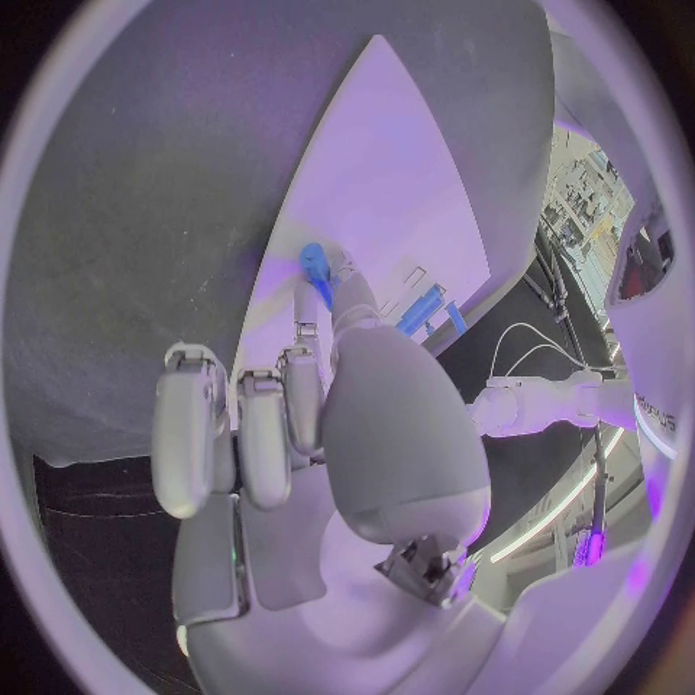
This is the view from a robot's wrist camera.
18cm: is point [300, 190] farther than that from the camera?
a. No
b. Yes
a. No
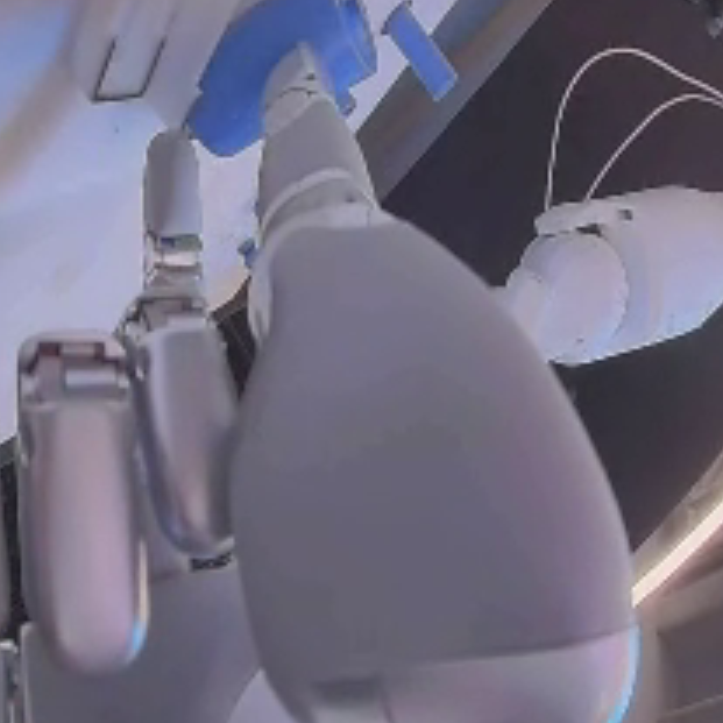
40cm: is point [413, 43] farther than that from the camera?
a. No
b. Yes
a. No
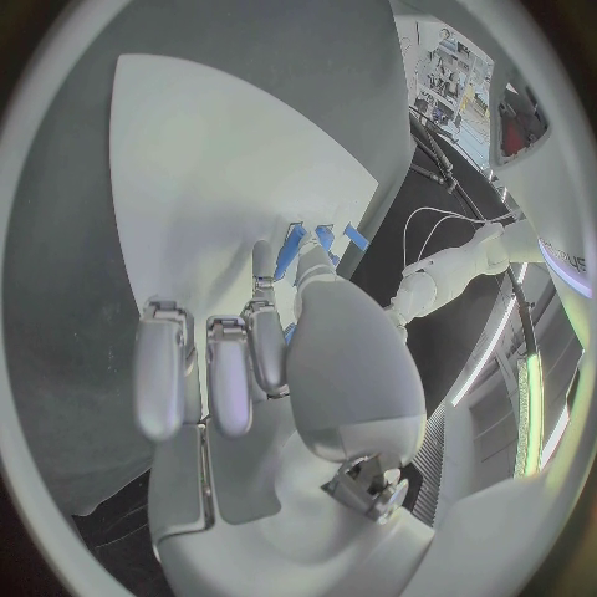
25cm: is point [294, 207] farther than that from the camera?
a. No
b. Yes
a. No
